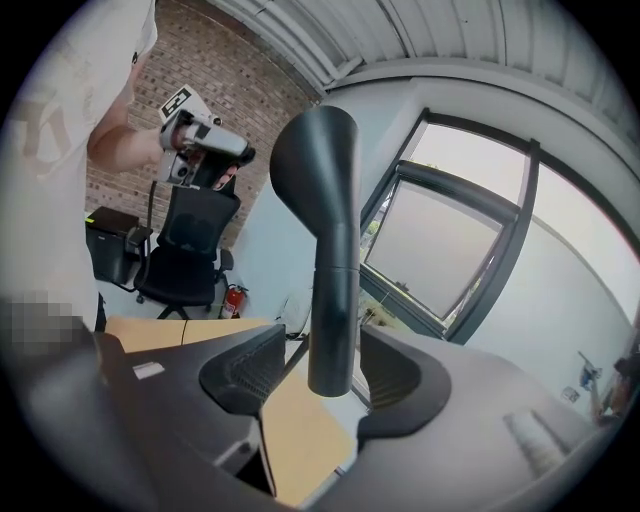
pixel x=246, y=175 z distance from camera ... 1.38 m
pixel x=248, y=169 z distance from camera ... 1.35 m
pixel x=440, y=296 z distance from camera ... 0.89 m
